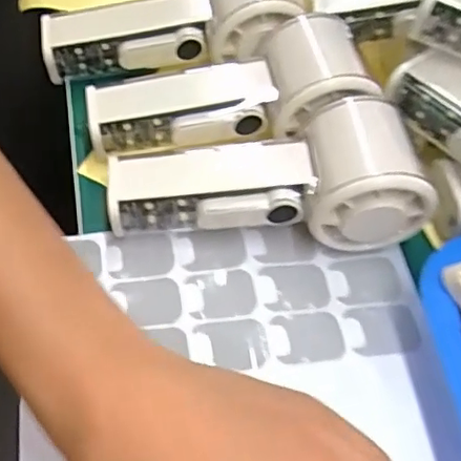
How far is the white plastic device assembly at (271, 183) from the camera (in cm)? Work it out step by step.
Edge pixels: (115, 234), (417, 158)
True size ≈ 15.5 cm
Apparent size = √((417 − 115)² + (234 − 158)²) = 311 px
Focal length ≈ 620 px
Depth = focal length × true size / apparent size = 620 × 15.5 / 311 = 30.9 cm
